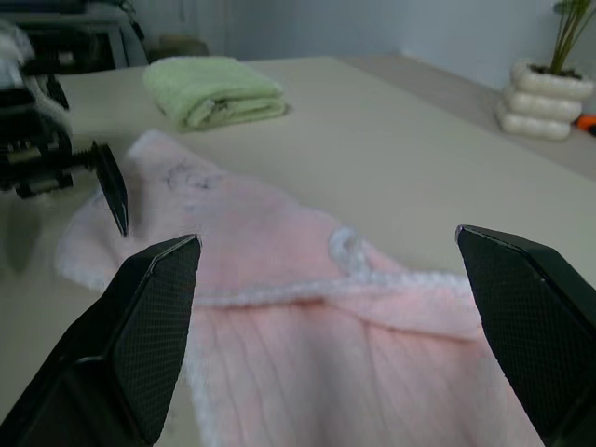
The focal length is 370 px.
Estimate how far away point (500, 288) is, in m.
0.080
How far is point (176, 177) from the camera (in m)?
0.348
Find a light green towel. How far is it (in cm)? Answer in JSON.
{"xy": [201, 92], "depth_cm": 42.0}
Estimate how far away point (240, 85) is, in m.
0.447
